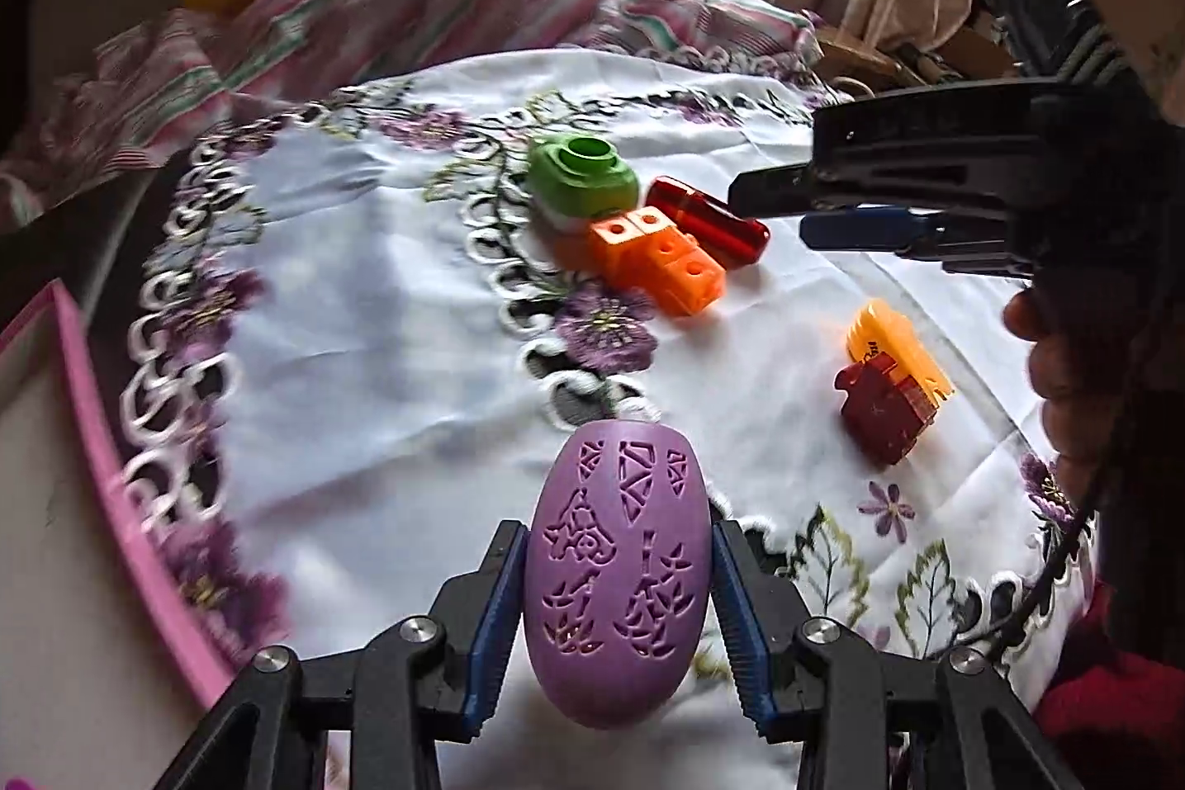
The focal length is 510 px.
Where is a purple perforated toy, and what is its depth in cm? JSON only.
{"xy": [618, 568], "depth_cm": 9.8}
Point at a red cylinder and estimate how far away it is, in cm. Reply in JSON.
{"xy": [733, 239], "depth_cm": 25.4}
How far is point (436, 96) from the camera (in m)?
0.32
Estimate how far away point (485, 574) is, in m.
0.09
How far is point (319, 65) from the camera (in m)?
0.40
